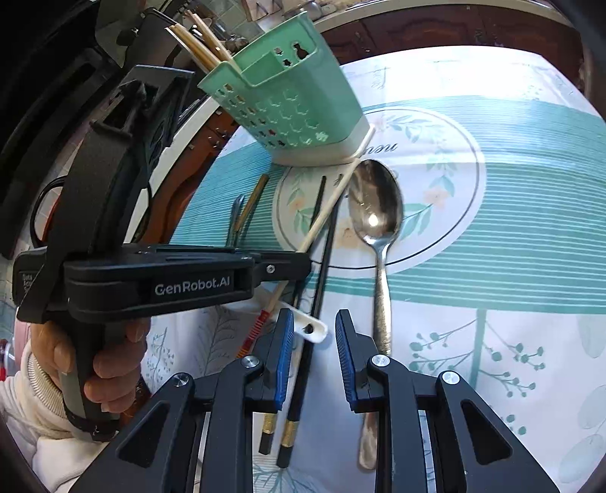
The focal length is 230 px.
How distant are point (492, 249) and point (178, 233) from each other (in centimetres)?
41.3

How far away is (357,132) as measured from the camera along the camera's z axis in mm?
192

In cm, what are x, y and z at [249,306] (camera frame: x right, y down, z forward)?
(-5.3, 3.8, 19.1)

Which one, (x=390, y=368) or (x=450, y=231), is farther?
(x=450, y=231)

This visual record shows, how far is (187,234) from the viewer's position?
1.072ft

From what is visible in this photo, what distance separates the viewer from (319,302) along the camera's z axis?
158 mm

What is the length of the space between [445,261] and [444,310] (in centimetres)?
3.0

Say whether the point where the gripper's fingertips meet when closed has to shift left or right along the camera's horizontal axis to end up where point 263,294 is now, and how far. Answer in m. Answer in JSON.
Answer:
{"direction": "left", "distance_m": 0.041}

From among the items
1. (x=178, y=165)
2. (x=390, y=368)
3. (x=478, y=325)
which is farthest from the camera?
(x=178, y=165)

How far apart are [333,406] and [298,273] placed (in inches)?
3.57

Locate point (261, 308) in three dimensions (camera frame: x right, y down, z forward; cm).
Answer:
(-4.0, 3.8, 18.1)

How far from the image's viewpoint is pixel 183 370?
0.205 metres

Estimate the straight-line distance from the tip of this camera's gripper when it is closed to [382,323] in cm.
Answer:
4.0

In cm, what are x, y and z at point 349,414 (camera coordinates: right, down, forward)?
(2.2, 9.0, 11.5)

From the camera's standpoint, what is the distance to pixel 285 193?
23.3 cm

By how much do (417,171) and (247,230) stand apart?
17.6 cm

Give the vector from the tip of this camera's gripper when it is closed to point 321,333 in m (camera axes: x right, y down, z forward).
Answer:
(0.005, 0.009, 0.012)

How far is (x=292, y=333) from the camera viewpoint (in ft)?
0.363

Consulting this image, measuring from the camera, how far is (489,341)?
9.3cm

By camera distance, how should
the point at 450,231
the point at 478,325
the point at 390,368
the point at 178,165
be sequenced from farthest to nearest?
the point at 178,165
the point at 450,231
the point at 478,325
the point at 390,368

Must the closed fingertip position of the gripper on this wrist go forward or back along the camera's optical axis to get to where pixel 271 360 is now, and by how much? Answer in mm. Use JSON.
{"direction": "back", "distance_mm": 45}

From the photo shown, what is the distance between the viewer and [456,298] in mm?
113

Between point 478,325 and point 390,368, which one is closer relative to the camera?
point 390,368

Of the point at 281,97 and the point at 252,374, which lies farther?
the point at 281,97

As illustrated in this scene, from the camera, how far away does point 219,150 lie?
1.671 ft

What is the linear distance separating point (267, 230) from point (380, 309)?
13.5 cm

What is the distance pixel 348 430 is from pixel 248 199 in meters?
0.236
